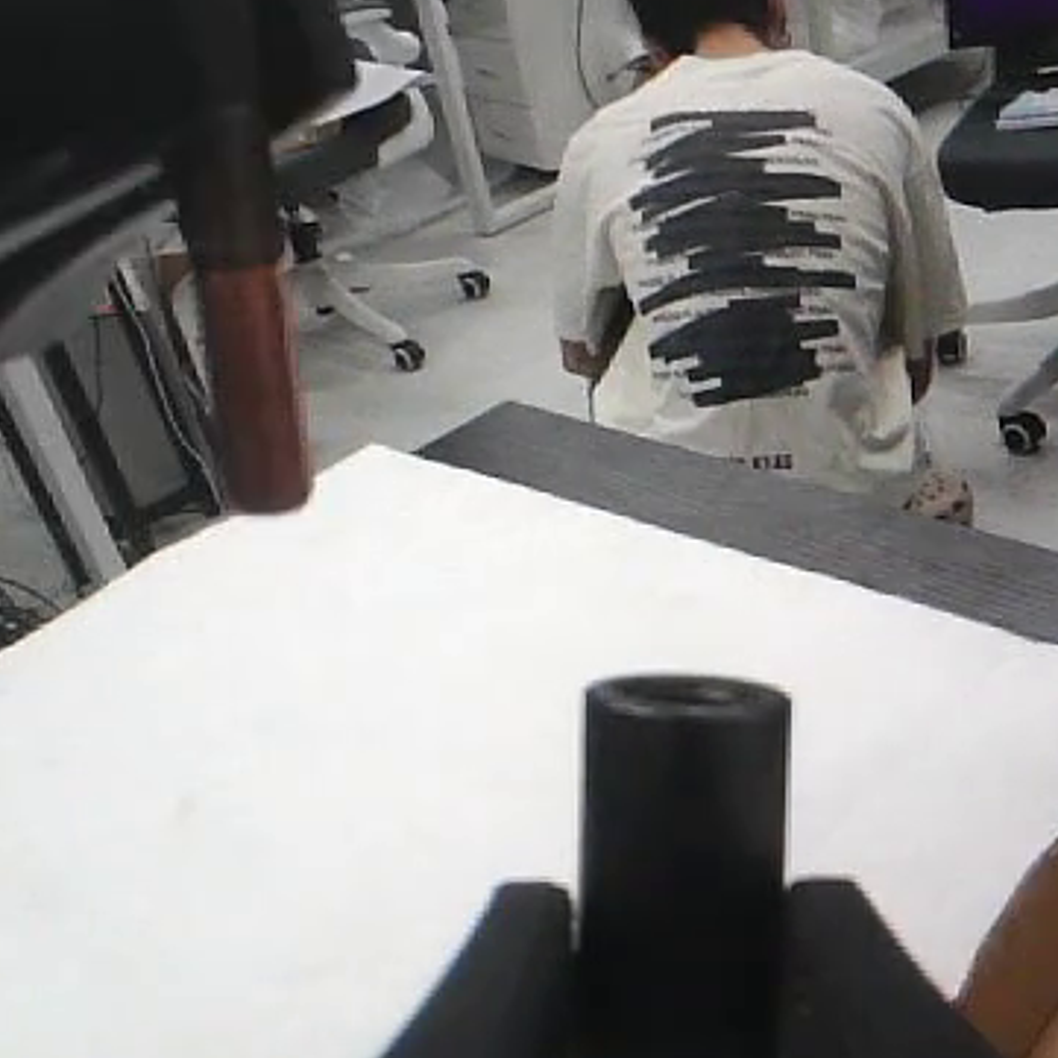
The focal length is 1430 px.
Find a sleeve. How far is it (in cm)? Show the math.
Location: (684, 804)
Edges: (577, 893), (782, 900)
Span in the image = sqrt((782 - 577)**2 + (900 - 893)**2) = 205 px
True span ~ 1.7 cm
Distance = focal length * true span / span in the image = 1430 * 1.7 / 205 = 11.9 cm
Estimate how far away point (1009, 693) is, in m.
0.506
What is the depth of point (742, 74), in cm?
162.0
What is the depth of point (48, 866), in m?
0.529
